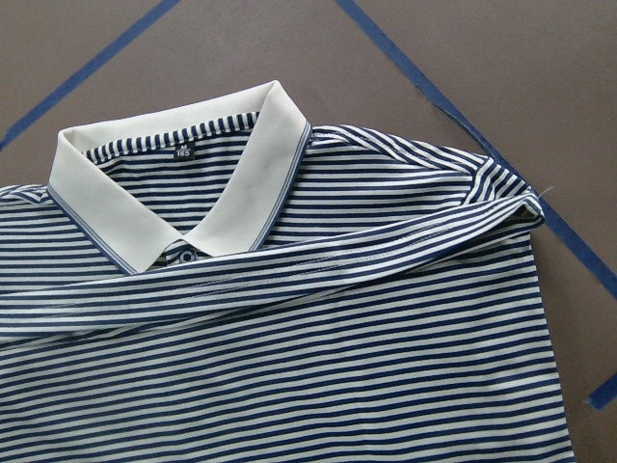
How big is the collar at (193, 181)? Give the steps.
Actual span ~ 17.0 cm
Edge pixels: (65, 211), (300, 157)
Apparent span = sqrt((300 - 65)**2 + (211 - 157)**2) = 241 px
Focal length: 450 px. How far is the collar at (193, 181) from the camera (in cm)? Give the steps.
Distance = focal length * actual span / apparent span = 450 * 17.0 / 241 = 31.7 cm
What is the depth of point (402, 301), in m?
0.28
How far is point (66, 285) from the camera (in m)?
0.30
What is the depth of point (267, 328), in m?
0.29
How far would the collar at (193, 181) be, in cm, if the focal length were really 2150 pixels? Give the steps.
Distance = focal length * actual span / apparent span = 2150 * 17.0 / 241 = 151.7 cm
